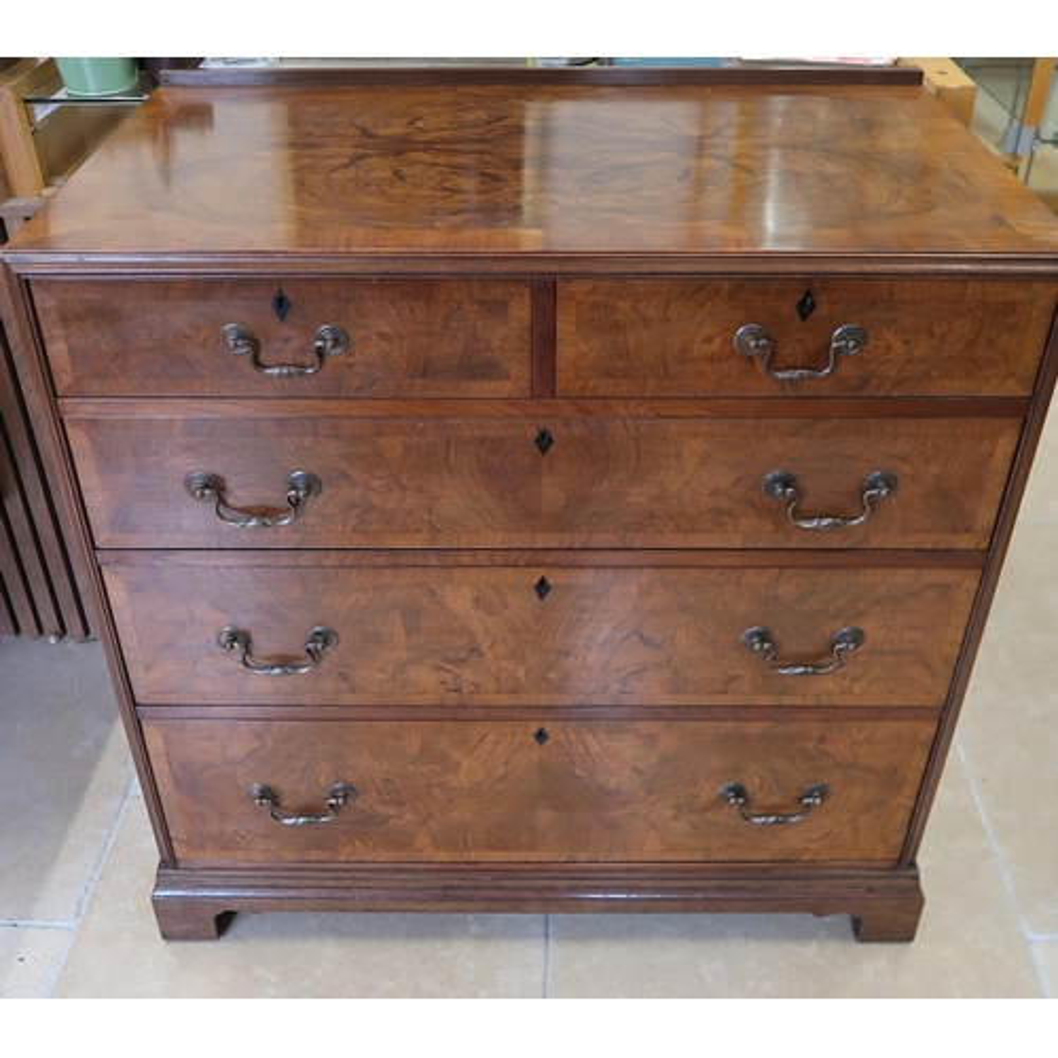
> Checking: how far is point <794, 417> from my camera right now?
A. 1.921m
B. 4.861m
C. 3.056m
A. 1.921m
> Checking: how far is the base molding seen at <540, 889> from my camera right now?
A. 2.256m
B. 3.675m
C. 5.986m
A. 2.256m
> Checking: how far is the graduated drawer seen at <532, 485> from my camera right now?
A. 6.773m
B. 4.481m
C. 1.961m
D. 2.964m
C. 1.961m
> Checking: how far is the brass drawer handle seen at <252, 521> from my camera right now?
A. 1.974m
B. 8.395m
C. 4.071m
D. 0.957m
A. 1.974m
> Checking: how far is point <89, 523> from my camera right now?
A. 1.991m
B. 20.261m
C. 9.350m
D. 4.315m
A. 1.991m
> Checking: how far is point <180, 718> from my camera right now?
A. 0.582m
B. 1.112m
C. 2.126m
C. 2.126m
